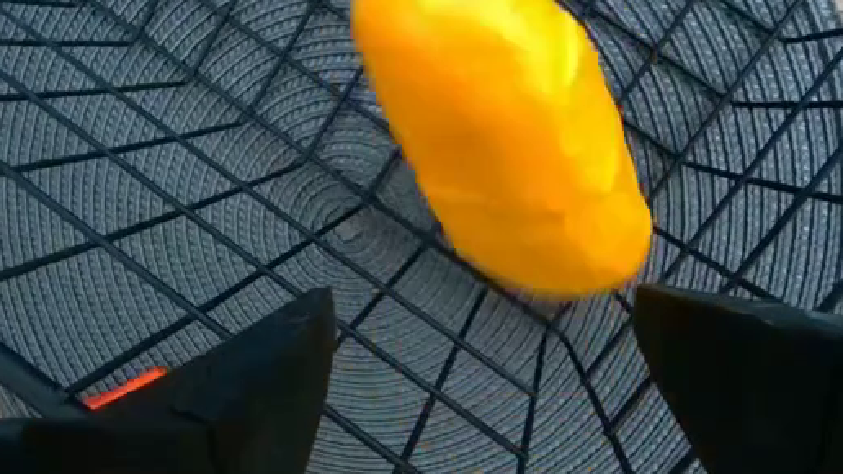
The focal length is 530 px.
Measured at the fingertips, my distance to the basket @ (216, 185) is 15.0 cm.
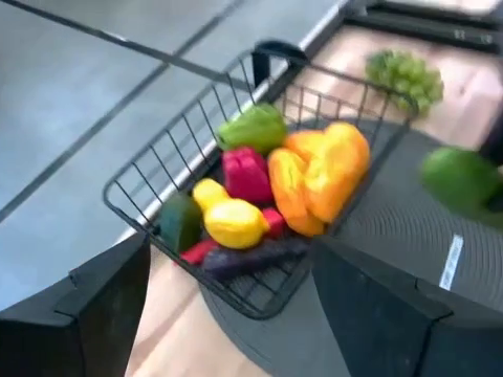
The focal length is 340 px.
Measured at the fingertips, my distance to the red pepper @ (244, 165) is 30.9 cm.
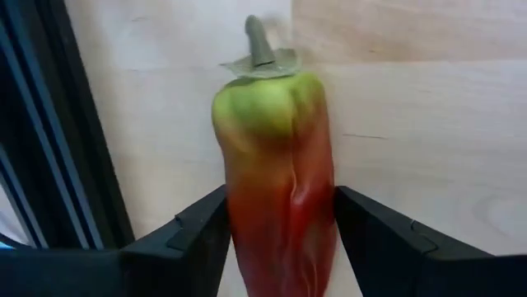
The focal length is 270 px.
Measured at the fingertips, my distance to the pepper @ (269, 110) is 4.4 cm.
